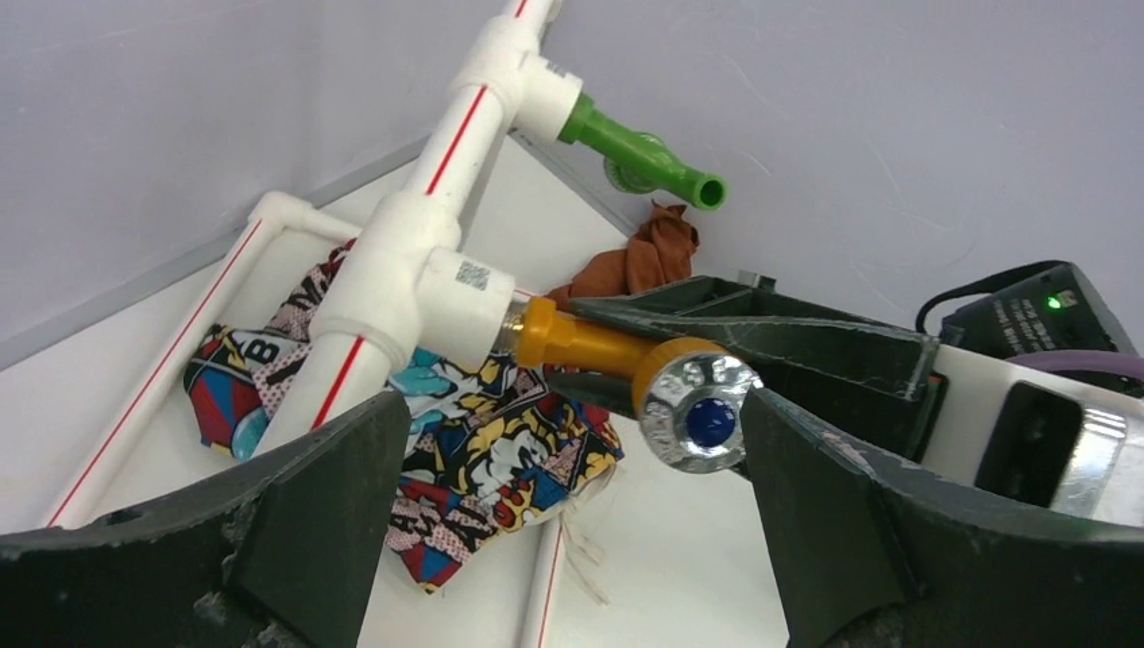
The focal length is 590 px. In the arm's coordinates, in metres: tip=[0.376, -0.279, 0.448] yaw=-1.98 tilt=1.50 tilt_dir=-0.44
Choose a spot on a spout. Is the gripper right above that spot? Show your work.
Spout: pixel (645, 169)
Where the gripper would land: (403, 628)
Offset right in the picture ≈ 0.063 m
Offset up in the picture ≈ 0.183 m
Picture right, in the arm's axes = (cos(yaw), sin(yaw)) = (cos(-1.98), sin(-1.98)) = (-0.398, -0.917)
Picture up, in the arm's axes = (-sin(yaw), cos(yaw)) = (0.917, -0.398)
Move = offset right × picture right + offset up × picture up = 0.063 × (-0.398, -0.917) + 0.183 × (0.917, -0.398) = (0.143, -0.131) m
New position = tip + move = (0.376, -0.279) + (0.143, -0.131) = (0.519, -0.410) m
Length of the move = √(0.143² + (-0.131)²) = 0.194 m
Lined up (within 0.02 m)? 0.194 ≥ 0.02, so no
